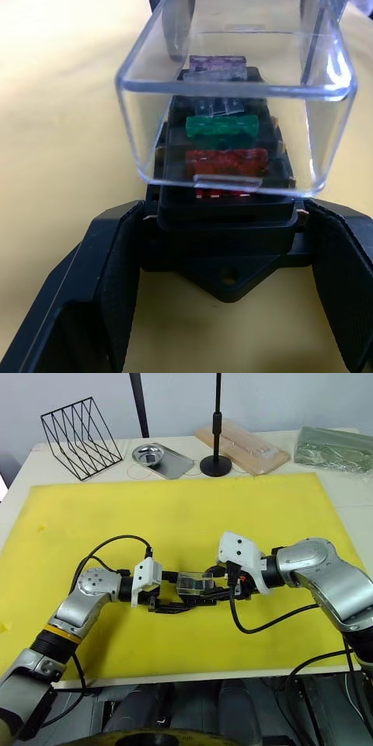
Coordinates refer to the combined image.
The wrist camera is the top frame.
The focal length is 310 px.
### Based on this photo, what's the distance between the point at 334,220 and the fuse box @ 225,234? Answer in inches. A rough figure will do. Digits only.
1

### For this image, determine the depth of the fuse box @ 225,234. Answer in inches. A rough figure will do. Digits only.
3

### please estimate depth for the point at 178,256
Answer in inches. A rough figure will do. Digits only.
3

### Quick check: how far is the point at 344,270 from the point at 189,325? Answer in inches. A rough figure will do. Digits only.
2

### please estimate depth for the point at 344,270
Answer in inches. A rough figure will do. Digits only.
3

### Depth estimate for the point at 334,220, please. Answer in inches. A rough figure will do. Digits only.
3

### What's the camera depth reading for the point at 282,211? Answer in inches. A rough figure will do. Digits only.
3

